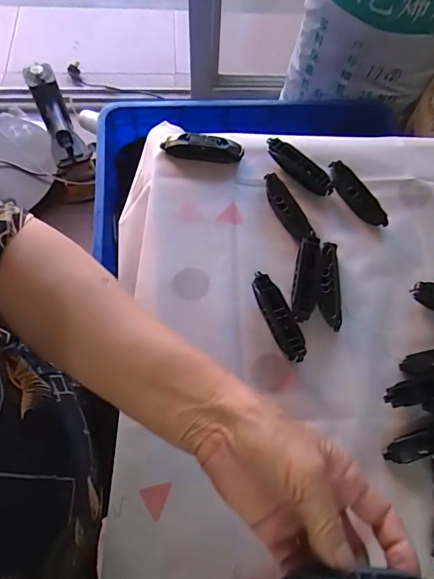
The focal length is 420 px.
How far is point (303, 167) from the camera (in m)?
0.412
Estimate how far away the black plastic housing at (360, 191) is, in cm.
41.7
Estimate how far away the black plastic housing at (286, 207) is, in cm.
40.1
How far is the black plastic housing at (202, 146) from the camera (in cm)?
42.7
